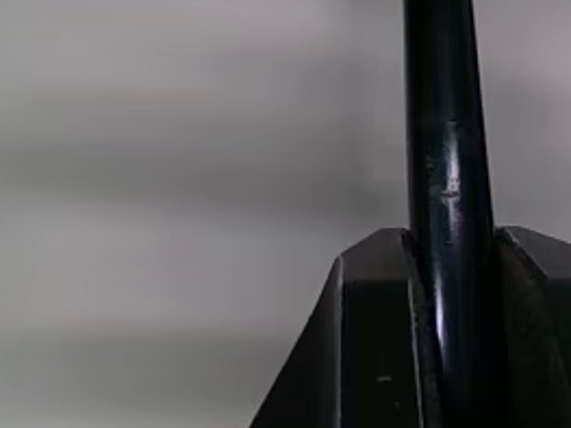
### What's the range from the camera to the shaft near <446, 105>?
3.9in

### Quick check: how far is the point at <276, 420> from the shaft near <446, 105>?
1.8in

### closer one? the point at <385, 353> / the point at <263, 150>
the point at <385, 353>

